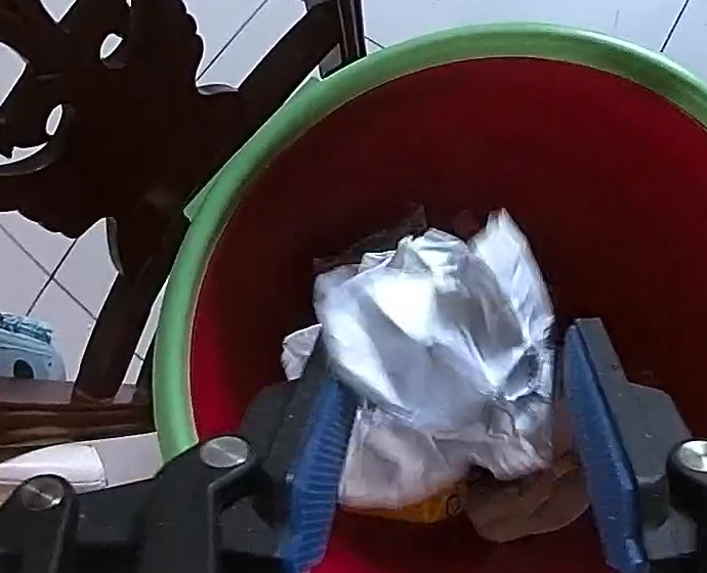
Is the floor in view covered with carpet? No, the floor is made of pale tiles.
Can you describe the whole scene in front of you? My gripper, with two blue-padded fingers, is over a round container with a red inside and a green rim. Between the fingers is a crumpled, shiny silver item, with other crumpled scraps around and beneath it. Dark, ornately carved furniture stands on a pale tiled floor to the left.
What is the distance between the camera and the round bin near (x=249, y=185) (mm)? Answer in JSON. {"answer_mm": 223}
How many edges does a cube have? Twelve edges
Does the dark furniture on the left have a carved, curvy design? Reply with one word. Yes
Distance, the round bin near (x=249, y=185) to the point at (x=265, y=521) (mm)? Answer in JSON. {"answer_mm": 159}
